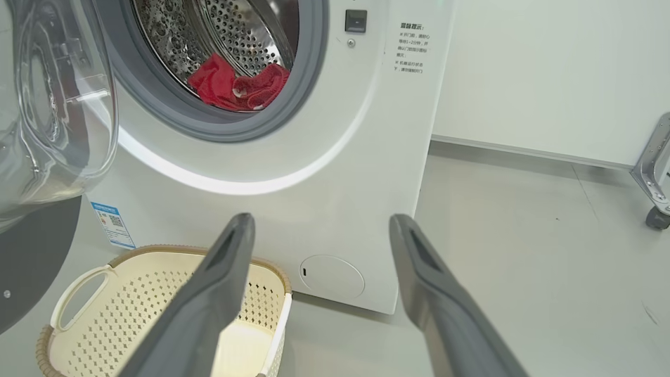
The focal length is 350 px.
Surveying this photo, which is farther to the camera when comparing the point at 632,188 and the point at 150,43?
the point at 632,188

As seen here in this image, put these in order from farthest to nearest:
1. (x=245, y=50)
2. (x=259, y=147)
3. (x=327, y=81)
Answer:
(x=245, y=50) > (x=259, y=147) > (x=327, y=81)

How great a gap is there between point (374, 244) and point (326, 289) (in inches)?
5.16

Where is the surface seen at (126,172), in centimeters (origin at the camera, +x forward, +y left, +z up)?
(49.9, 31.4, 2.4)

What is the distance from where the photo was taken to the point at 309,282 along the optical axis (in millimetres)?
537

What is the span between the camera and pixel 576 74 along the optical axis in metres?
0.796

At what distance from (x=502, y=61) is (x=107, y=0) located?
78.6cm

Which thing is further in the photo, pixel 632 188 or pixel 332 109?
pixel 632 188

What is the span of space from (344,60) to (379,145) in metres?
0.094

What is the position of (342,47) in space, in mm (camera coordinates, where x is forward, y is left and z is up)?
(346, -7, 140)

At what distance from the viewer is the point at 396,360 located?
508 millimetres

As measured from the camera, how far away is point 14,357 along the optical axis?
1.517ft

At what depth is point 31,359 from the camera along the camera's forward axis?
18.28 inches

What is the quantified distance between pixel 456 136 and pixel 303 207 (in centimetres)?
64.8

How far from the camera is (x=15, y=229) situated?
0.840 ft

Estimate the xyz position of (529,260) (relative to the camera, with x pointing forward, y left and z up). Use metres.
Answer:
(0.694, -0.376, -0.139)

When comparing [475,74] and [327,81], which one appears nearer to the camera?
[327,81]

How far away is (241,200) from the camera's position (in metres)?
0.471

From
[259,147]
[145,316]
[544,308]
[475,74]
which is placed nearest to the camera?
[259,147]

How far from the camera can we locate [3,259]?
243 mm

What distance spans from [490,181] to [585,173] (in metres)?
0.277

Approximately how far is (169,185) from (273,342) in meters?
0.280

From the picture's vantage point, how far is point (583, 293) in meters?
0.636
